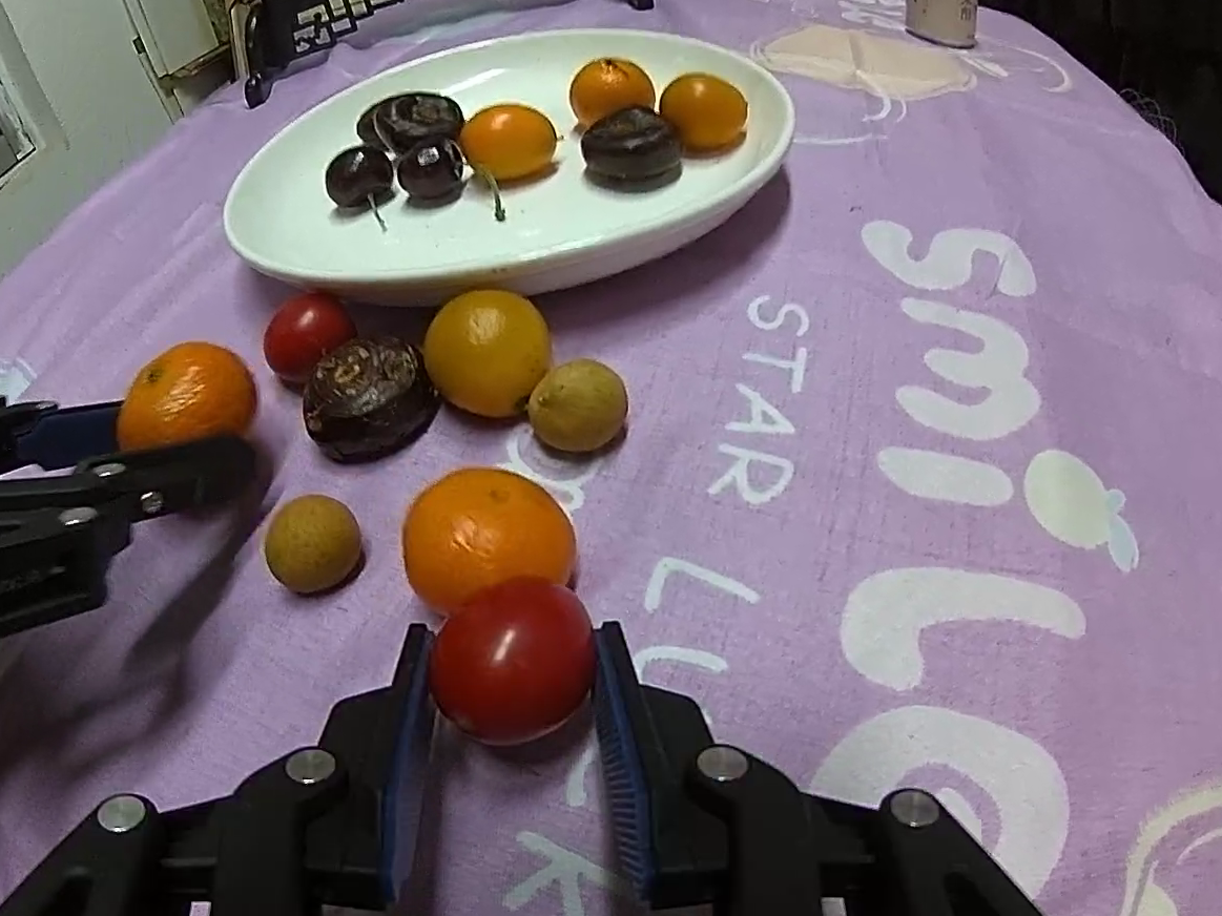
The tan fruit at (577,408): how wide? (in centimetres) 2.5 cm
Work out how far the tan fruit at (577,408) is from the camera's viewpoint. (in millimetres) 160 mm
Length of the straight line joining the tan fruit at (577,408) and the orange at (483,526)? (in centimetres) 4.5 cm
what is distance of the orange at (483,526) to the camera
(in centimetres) 13.1 cm
